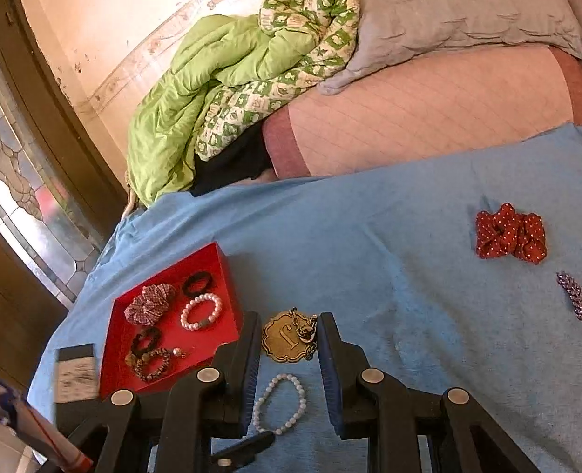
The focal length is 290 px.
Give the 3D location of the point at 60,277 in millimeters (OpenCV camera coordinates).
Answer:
(-925, 155, 866)

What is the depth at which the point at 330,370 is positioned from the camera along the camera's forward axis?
0.09 meters

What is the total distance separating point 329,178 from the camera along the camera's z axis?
590 mm

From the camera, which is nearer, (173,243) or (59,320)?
(173,243)

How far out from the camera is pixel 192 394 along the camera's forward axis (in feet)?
0.22

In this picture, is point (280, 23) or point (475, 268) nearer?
point (475, 268)

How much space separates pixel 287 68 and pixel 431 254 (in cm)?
47.2

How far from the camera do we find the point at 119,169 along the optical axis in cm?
115.3

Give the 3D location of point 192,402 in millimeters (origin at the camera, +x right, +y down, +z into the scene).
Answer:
(-26, 44, 63)

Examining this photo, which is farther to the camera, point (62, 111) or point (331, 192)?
point (62, 111)

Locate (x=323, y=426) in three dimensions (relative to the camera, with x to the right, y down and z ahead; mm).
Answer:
(29, 165, 209)

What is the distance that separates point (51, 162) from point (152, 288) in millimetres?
945

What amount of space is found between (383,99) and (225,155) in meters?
0.41

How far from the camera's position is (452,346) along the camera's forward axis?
21.7 centimetres

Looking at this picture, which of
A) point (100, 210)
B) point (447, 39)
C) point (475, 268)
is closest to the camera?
point (475, 268)

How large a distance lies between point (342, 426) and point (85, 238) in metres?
1.29

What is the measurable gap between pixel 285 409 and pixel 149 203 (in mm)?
746

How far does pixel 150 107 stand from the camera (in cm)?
72.8

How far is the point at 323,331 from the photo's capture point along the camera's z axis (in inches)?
4.30

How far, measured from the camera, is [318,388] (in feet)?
0.80

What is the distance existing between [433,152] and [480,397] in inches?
18.22

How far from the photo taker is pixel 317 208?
19.76 inches

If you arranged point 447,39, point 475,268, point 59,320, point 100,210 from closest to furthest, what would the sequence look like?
point 475,268
point 447,39
point 59,320
point 100,210
